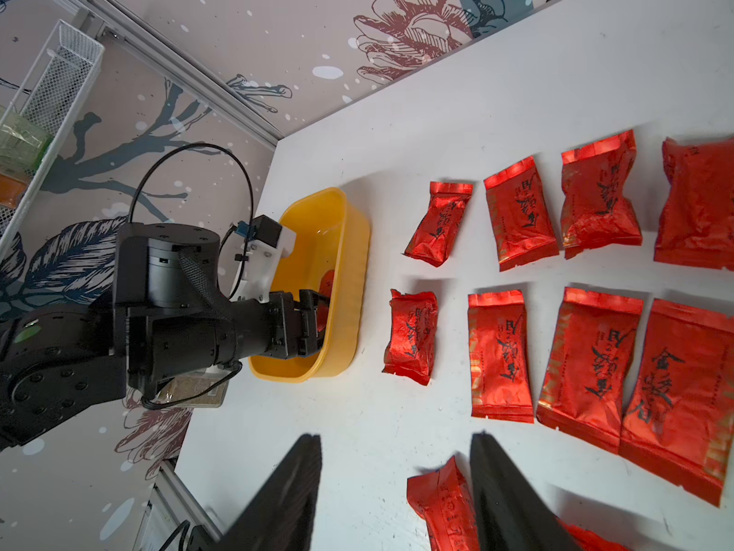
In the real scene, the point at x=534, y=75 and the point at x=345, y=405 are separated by 16.9 inches, point to point.
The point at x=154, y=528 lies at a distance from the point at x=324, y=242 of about 23.6 inches.
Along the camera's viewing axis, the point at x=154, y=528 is 24.2 inches out.
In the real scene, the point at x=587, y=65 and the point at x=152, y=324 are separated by 18.1 inches, point to point.
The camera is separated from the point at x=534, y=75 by 13.4 inches.
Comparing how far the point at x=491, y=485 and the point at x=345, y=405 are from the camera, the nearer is the point at x=491, y=485.
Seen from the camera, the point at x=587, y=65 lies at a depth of 11.9 inches.
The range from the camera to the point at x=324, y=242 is 20.3 inches.
